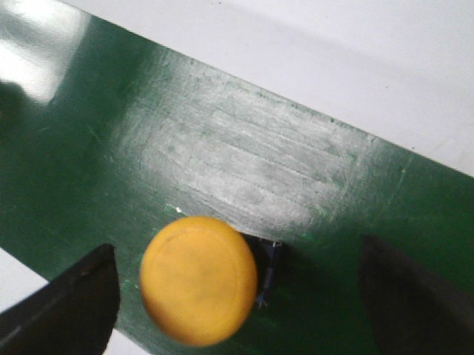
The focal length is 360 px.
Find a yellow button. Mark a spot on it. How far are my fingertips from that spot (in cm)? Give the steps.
Where the fingertips would meet: pixel (244, 268), depth ~ 11.7 cm
Yellow button: pixel (198, 274), depth ~ 10.2 cm
Ahead = object depth - fingertip depth = 10.2 - 11.7 = -1.5 cm
Right of the fingertips ~ -1.3 cm
Down from the fingertips ~ -0.2 cm
Distance = sqrt(ahead**2 + right**2 + down**2) = sqrt((-1.5)**2 + (-1.3)**2 + (-0.2)**2) = 2.0 cm
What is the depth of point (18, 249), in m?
0.212
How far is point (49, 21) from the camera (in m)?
0.241
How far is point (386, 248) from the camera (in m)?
0.104
